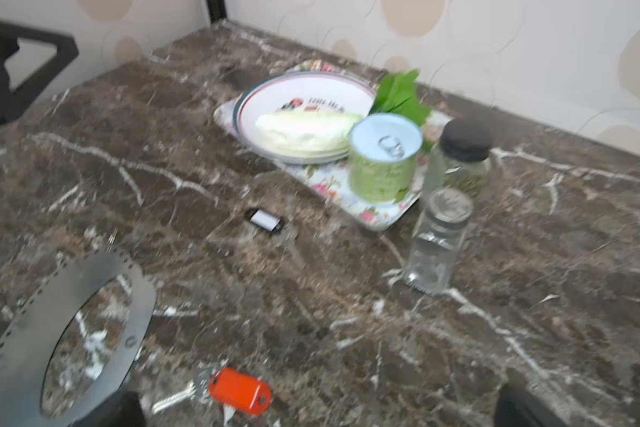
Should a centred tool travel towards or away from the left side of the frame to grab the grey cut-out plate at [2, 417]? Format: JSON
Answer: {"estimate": "towards"}
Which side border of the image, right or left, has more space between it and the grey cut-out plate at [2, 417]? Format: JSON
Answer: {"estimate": "right"}
